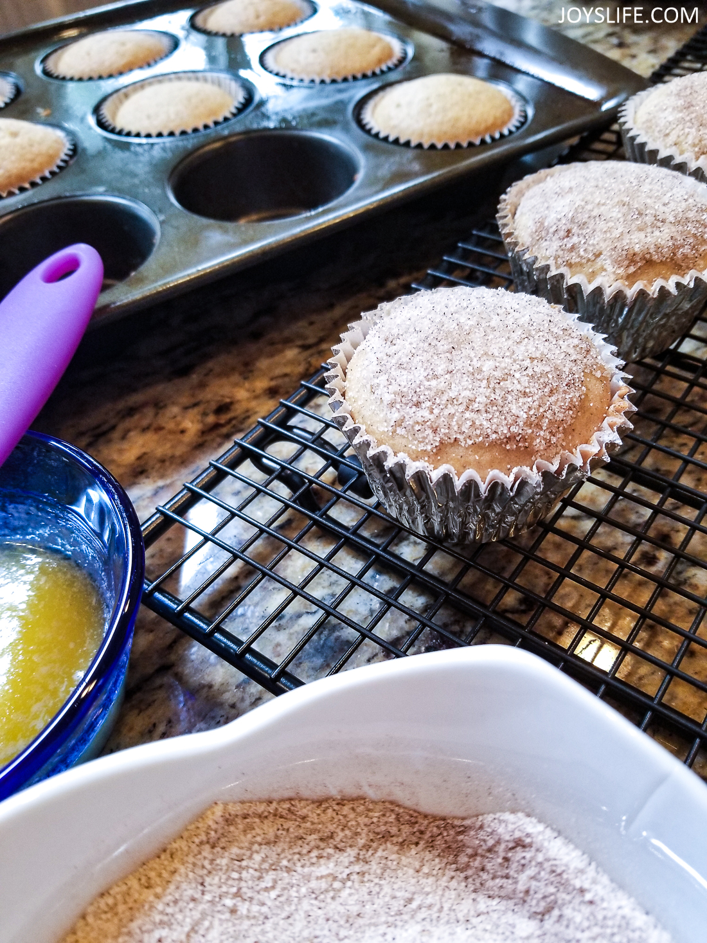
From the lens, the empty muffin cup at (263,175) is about 351 mm away.
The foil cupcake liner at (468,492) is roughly 56 mm across.
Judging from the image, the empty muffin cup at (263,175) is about 72 mm long.
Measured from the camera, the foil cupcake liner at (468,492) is 191 mm away.
